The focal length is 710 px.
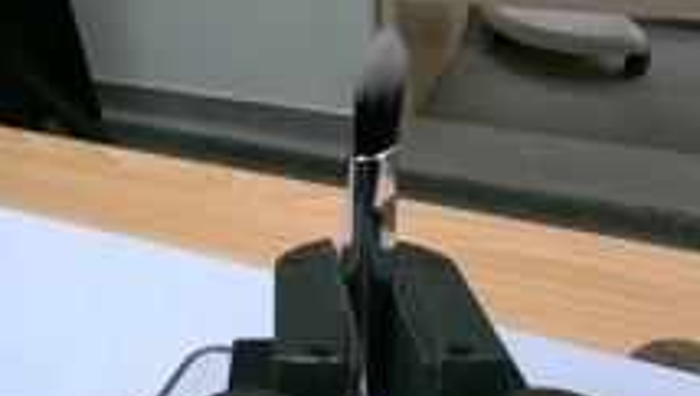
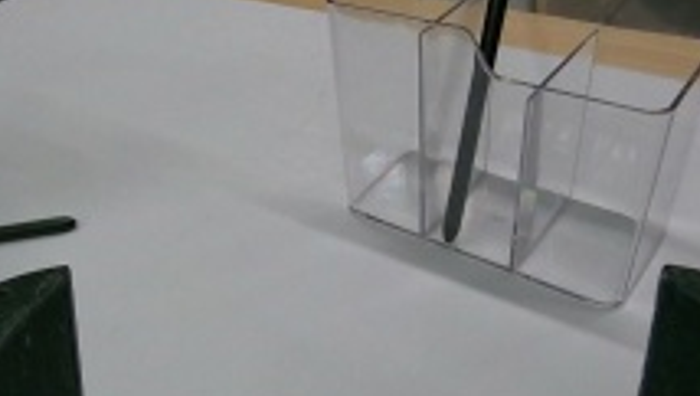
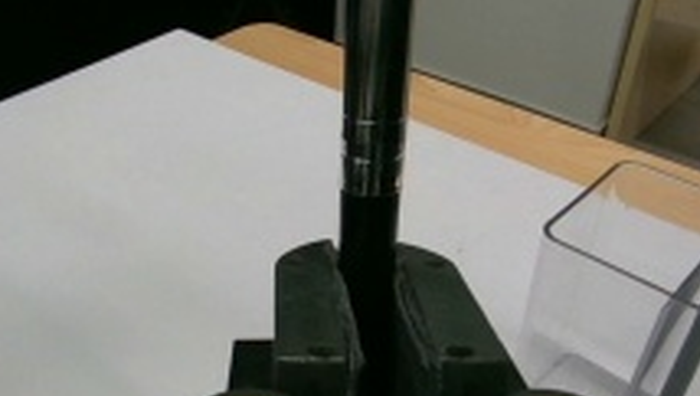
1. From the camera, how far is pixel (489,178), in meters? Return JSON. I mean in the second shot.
{"estimate_m": 0.27}
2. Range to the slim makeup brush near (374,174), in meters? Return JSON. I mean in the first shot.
{"estimate_m": 0.10}
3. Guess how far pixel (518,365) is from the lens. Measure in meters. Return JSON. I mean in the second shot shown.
{"estimate_m": 0.25}
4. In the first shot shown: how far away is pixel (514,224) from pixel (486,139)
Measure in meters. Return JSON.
{"estimate_m": 1.22}
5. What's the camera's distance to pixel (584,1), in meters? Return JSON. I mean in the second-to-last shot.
{"estimate_m": 0.28}
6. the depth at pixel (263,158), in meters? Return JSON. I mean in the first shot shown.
{"estimate_m": 1.53}
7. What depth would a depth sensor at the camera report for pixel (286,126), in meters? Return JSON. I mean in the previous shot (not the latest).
{"estimate_m": 0.40}
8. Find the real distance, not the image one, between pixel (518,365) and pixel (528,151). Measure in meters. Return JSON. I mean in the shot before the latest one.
{"estimate_m": 0.08}
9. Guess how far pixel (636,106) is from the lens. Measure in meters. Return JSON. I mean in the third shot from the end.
{"estimate_m": 1.64}
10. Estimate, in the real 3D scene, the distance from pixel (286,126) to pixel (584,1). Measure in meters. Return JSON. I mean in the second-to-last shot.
{"estimate_m": 0.18}
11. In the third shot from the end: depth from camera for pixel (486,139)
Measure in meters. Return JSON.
{"estimate_m": 1.57}
